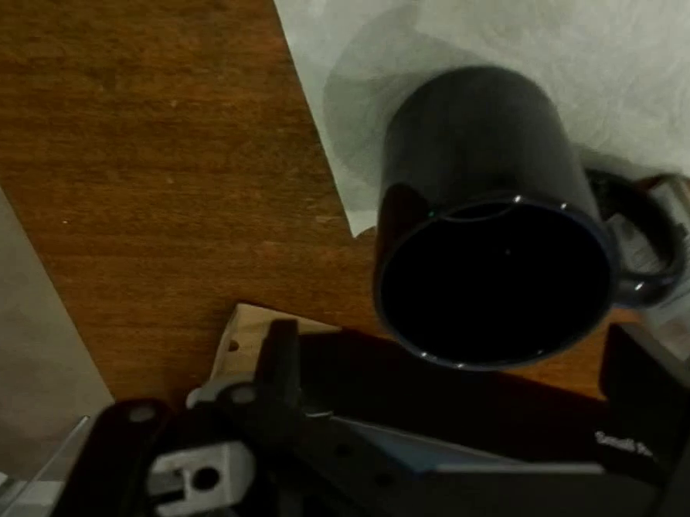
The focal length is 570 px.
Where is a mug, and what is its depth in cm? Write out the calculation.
Location: (501, 279)
Endpoints: (386, 134), (588, 332)
Size in pixels = √((588 - 386)² + (332 - 134)²) = 283 px
Real size ≈ 11.1 cm
Depth = focal length × real size / size in pixels = 570 × 11.1 / 283 = 22.4 cm
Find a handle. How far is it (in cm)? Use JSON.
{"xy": [644, 288], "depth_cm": 20.0}
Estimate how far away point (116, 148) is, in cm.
27.8
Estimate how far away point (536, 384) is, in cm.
37.3
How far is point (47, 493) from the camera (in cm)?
223.1
